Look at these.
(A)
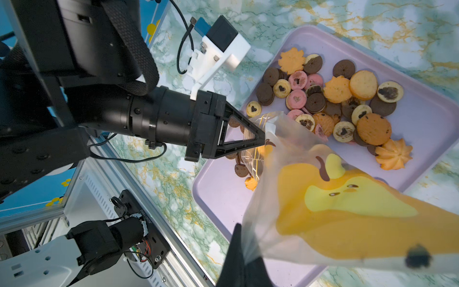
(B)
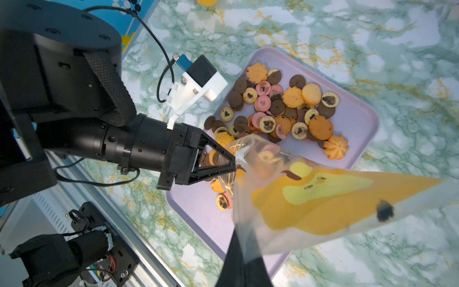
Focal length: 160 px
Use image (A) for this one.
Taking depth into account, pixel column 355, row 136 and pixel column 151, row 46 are 0.508 m apart.
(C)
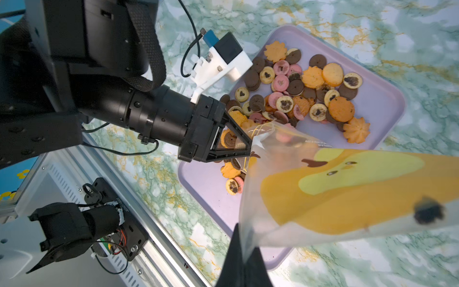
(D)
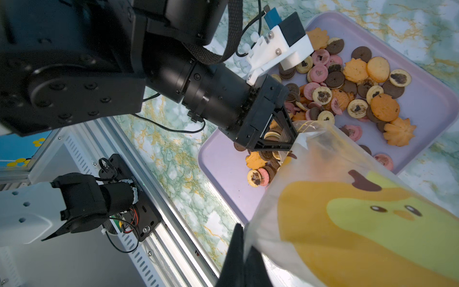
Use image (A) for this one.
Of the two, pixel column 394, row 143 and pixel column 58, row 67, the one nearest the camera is pixel column 58, row 67.
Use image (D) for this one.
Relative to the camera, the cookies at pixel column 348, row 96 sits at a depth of 0.267 m.
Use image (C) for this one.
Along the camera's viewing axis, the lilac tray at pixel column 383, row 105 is 0.267 m out.
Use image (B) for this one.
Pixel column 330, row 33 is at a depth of 0.316 m.
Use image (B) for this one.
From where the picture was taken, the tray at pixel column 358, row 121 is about 0.286 m away.
